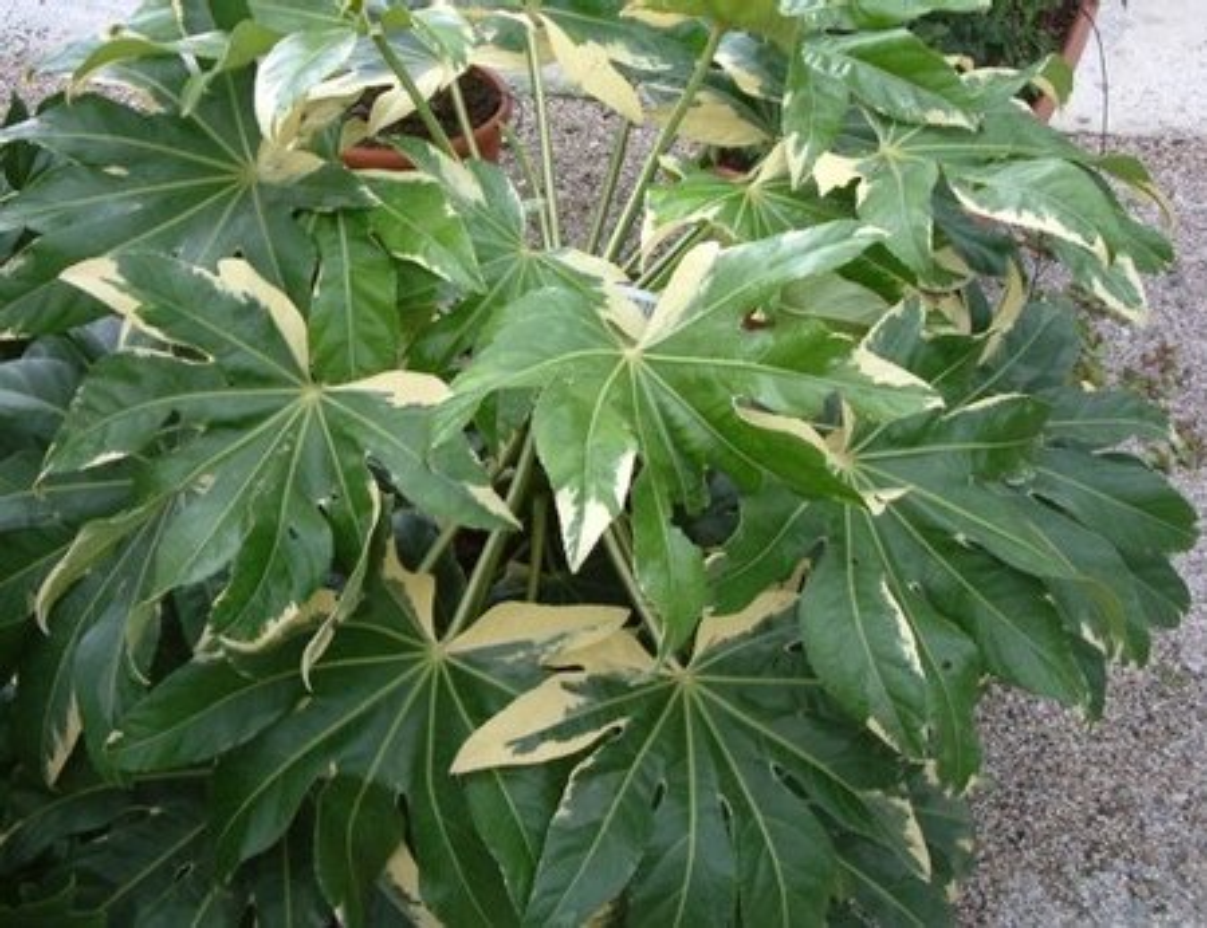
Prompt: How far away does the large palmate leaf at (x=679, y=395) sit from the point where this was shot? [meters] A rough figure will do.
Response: 1.31

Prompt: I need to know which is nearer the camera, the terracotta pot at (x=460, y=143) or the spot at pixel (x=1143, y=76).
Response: terracotta pot at (x=460, y=143)

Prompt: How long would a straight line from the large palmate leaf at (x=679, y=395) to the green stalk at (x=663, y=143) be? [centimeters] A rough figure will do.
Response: 32

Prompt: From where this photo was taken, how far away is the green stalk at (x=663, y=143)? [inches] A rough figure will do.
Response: 62

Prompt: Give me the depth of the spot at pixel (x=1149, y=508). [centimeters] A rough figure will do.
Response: 155

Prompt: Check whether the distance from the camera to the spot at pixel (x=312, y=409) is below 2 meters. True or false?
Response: true

